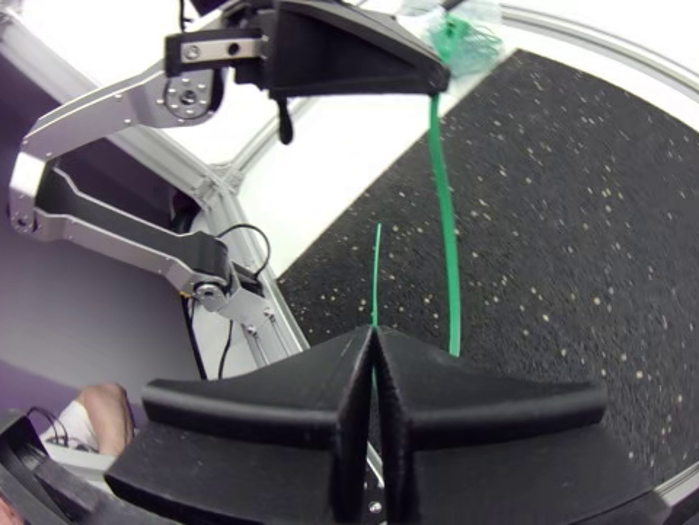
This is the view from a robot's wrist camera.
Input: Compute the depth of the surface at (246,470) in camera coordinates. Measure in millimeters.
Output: Roughly 35 mm.
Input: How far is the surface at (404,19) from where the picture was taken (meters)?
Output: Roughly 0.357 m.
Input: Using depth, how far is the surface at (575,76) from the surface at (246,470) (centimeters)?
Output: Roughly 57.4 cm.
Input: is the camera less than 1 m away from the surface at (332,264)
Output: Yes.
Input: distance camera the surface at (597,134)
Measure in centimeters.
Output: Roughly 31.8 cm.
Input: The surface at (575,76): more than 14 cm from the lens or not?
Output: Yes.
